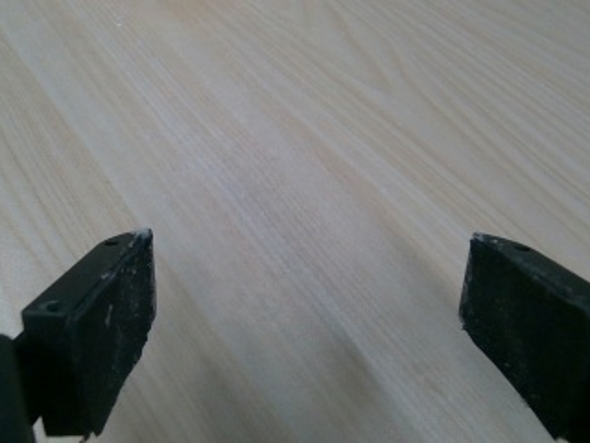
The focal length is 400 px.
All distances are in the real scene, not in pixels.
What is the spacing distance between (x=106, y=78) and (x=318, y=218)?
10.8 centimetres

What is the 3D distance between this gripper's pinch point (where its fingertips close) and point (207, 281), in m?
0.04

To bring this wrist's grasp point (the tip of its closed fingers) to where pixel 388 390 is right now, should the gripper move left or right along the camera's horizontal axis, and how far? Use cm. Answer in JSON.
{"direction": "right", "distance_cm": 2.7}

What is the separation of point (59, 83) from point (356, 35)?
143 mm

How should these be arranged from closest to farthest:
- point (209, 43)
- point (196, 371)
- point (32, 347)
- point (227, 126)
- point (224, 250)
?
point (32, 347) < point (196, 371) < point (224, 250) < point (227, 126) < point (209, 43)

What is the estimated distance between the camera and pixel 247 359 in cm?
12.2

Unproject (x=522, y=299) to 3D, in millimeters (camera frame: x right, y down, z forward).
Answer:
(44, 15, 81)

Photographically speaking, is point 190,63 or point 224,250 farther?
point 190,63

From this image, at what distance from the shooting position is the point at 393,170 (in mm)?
169

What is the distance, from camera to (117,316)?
0.07 metres

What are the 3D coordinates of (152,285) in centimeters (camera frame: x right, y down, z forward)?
(-3.5, 1.5, 9.5)

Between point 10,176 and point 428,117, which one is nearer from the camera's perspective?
point 10,176

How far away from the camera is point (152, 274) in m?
0.09

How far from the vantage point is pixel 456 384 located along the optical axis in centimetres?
13.1

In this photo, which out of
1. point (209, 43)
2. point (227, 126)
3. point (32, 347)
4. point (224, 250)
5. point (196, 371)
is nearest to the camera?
point (32, 347)

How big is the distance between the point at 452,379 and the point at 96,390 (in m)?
0.11

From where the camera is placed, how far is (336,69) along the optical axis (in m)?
0.19

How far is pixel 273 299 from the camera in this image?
0.435 feet

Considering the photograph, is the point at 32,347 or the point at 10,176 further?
the point at 10,176

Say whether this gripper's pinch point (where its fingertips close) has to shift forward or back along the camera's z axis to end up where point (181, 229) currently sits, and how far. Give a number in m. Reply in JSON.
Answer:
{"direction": "forward", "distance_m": 0.025}

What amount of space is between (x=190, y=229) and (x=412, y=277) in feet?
0.27

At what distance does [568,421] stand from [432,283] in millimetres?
77

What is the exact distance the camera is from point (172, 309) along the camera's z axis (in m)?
0.12

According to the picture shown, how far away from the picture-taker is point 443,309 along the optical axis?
143 millimetres

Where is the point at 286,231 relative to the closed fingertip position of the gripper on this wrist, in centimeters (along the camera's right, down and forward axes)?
(-0.4, -0.3, 3.3)

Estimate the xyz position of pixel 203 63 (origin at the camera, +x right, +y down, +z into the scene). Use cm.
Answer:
(-4.1, -7.1, 17.9)

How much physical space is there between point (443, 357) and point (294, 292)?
5.3 centimetres
